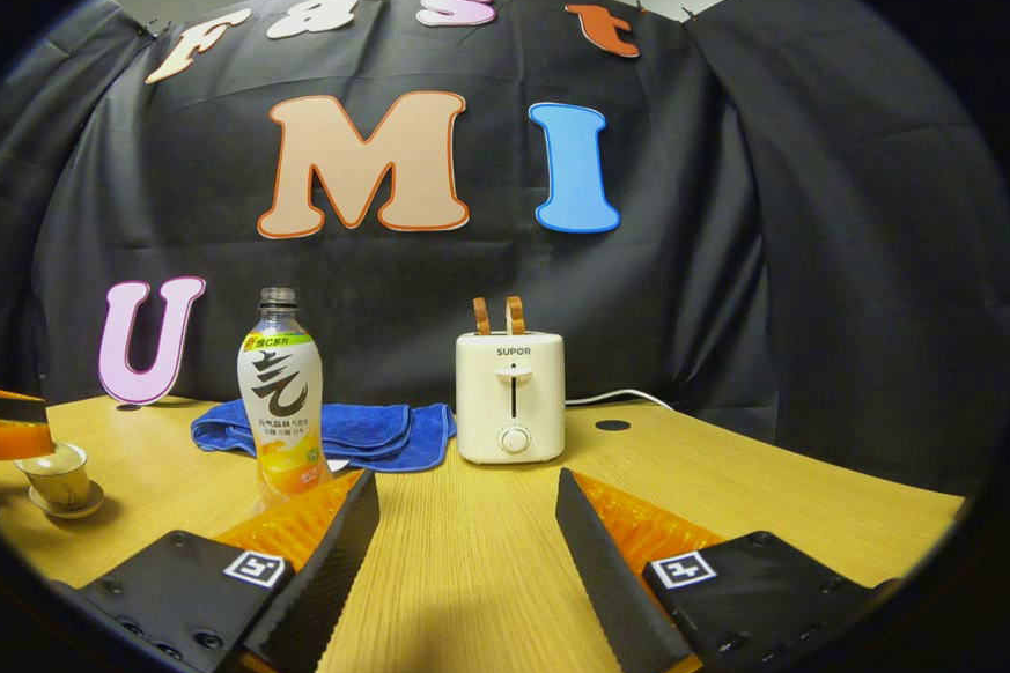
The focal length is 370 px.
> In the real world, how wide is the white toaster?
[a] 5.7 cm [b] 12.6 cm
b
